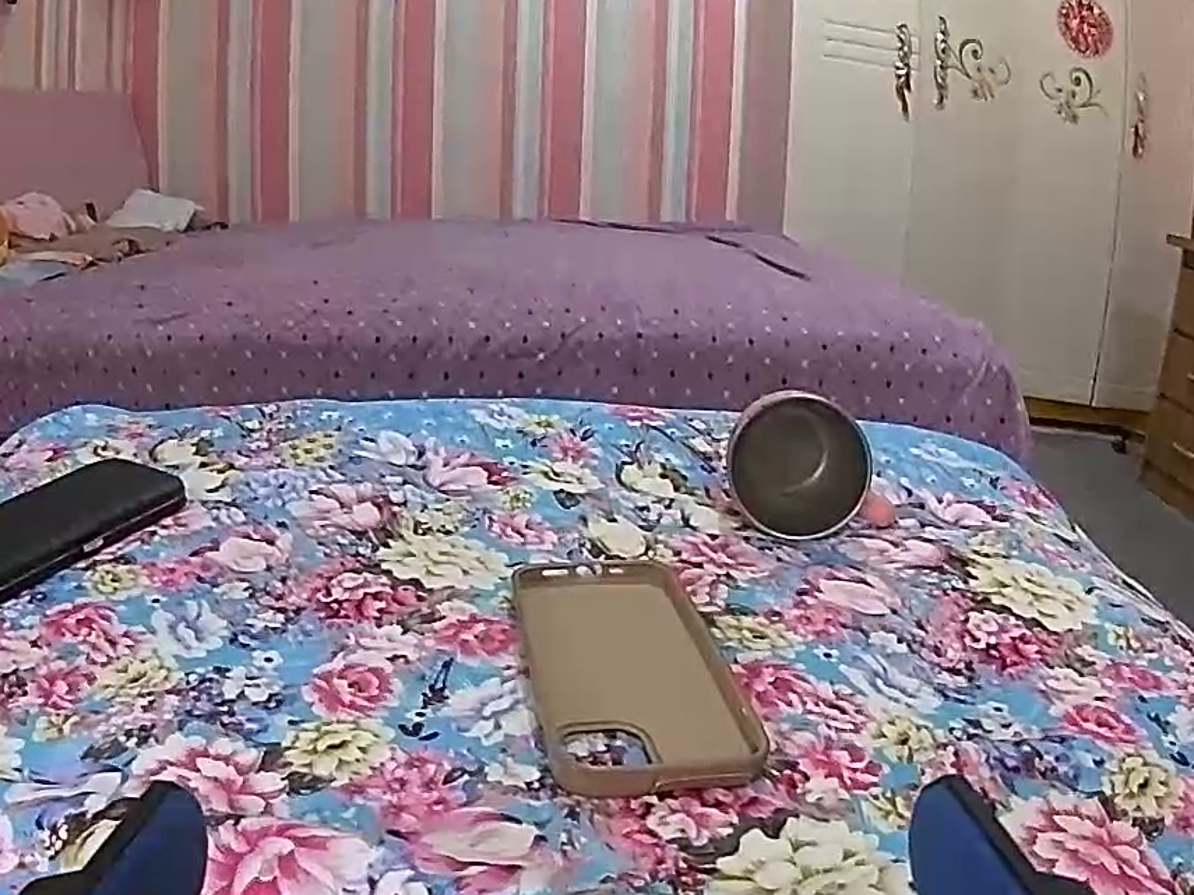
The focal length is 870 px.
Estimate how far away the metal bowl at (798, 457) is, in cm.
47.7
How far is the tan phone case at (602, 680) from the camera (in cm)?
34.7
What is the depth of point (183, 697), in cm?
31.1
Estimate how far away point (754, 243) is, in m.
2.067
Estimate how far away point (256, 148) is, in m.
2.763
